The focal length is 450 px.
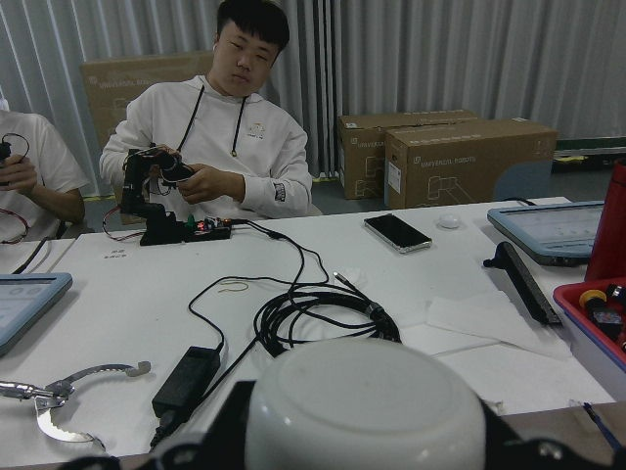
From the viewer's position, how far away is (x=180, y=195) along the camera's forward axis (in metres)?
1.261

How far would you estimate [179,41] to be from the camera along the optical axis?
291.4 centimetres

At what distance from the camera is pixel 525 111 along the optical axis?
336.5 cm

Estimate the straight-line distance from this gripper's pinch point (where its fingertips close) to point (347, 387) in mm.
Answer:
50

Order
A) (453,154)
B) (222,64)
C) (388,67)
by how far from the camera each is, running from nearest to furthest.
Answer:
1. (222,64)
2. (453,154)
3. (388,67)

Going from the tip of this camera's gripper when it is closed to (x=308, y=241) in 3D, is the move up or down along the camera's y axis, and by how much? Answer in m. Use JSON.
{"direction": "up", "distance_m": 0.044}

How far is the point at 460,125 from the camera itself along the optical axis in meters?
2.818

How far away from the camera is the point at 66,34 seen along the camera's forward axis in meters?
2.806

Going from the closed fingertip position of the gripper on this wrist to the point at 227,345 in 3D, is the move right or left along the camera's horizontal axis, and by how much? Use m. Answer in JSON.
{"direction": "left", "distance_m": 0.146}

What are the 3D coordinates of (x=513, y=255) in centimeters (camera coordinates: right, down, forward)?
(35.9, 3.6, 82.6)

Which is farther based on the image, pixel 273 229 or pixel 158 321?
pixel 273 229

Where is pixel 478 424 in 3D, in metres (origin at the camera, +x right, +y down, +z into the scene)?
(0.039, 0.046, 0.110)

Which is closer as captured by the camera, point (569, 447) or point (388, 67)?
point (569, 447)

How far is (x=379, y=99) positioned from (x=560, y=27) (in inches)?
52.62

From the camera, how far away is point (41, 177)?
1.333 metres

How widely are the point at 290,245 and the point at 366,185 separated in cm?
212.7

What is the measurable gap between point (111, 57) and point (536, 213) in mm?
2803

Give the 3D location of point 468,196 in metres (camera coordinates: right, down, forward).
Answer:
(0.900, -0.228, 2.681)

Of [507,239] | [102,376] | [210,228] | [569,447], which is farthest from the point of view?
[210,228]

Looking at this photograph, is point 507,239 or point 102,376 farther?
point 507,239

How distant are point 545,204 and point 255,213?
0.750 m

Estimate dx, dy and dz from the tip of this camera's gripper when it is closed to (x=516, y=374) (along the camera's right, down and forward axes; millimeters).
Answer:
(262, 132, 457)

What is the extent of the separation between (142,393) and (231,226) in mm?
493

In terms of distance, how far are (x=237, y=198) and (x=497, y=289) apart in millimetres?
739

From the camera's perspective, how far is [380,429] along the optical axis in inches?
3.93

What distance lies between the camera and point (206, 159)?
4.304ft

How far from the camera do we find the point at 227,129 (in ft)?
4.361
